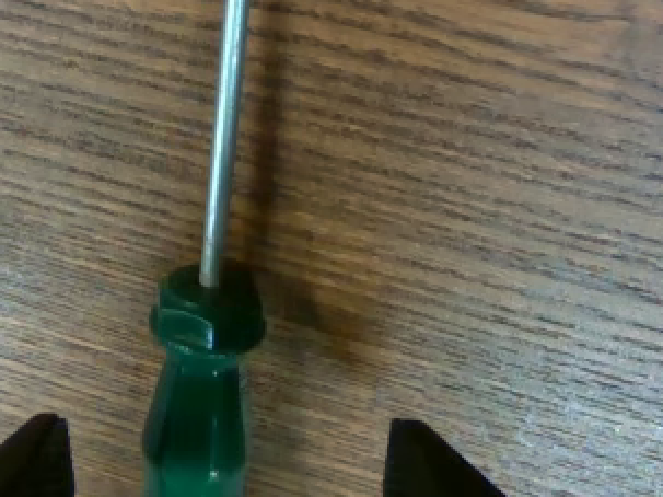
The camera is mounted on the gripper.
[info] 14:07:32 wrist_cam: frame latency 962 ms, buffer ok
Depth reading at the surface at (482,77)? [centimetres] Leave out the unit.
9.1
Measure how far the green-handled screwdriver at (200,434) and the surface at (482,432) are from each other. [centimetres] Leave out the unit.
4.3
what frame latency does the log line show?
962 ms
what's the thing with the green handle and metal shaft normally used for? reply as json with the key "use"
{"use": "turning screws"}
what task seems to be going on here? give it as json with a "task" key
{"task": "reaching for a screwdriver, likely to pick it up"}
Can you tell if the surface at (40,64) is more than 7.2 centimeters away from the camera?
yes
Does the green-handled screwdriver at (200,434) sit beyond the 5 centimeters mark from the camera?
yes
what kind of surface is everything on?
a brown wood-grain surface
